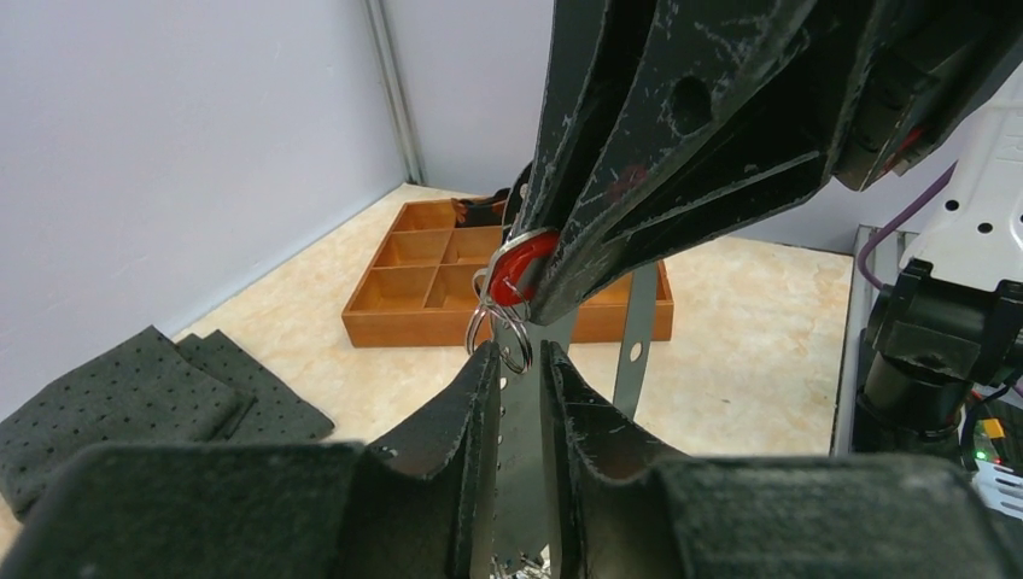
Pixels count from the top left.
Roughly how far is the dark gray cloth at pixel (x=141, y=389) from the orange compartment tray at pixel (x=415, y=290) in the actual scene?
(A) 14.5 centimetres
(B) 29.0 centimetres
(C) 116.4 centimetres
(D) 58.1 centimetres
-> (B)
